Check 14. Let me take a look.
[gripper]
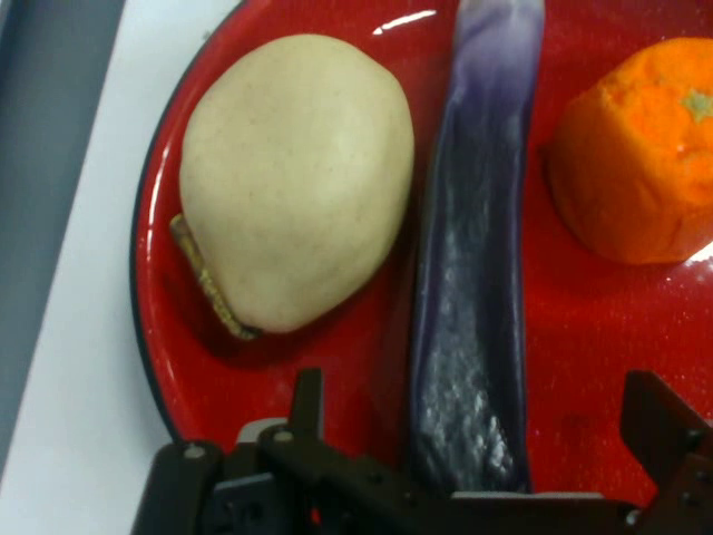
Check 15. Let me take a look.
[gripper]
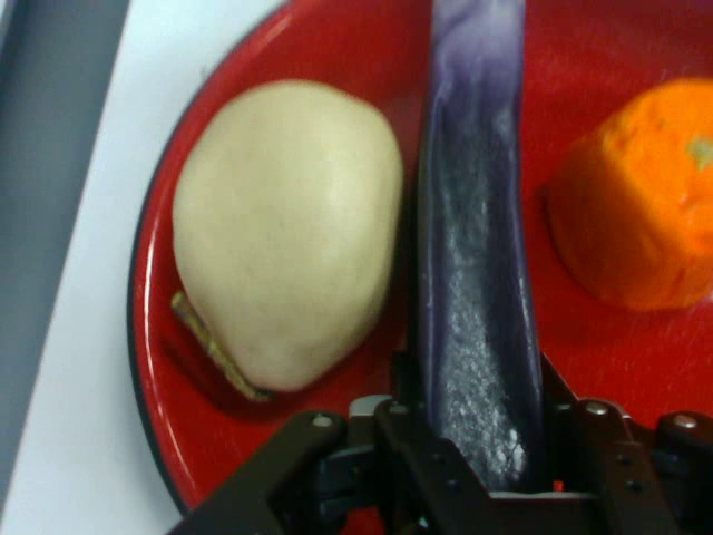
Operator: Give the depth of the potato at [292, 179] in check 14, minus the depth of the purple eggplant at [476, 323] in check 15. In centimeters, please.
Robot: 3
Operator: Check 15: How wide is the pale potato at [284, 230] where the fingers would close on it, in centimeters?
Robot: 7
